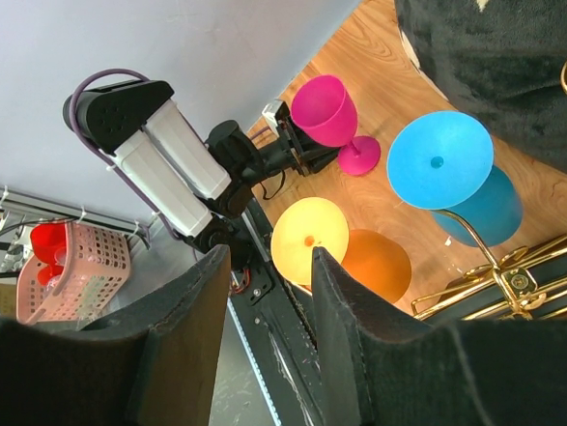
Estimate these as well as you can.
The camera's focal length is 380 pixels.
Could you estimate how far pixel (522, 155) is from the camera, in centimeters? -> 48.9 centimeters
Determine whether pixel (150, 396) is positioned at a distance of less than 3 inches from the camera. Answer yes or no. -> yes
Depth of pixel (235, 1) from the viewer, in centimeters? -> 69.5 centimeters
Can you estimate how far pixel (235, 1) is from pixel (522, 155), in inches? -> 22.0 inches
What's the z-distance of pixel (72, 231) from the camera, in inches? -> 34.9 inches
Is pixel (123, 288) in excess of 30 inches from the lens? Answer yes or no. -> yes
